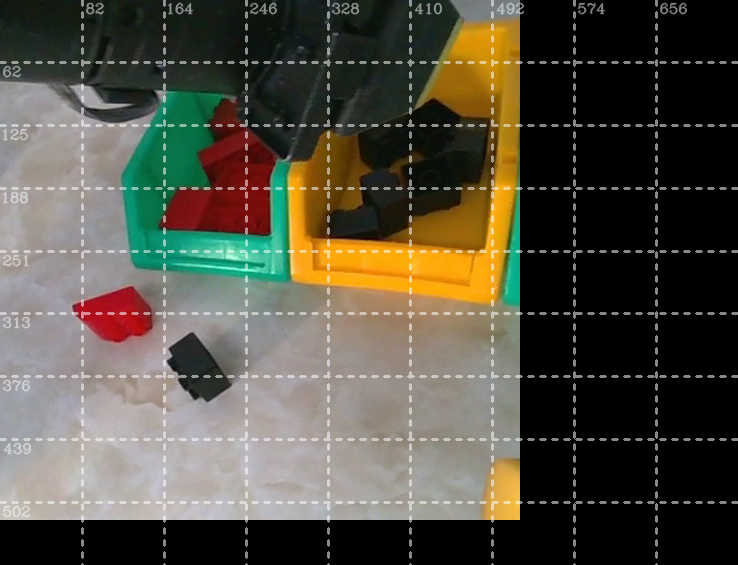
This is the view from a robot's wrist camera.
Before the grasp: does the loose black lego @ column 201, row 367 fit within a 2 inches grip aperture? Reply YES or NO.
YES.

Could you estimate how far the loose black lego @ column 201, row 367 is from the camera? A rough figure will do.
Roughly 13 inches.

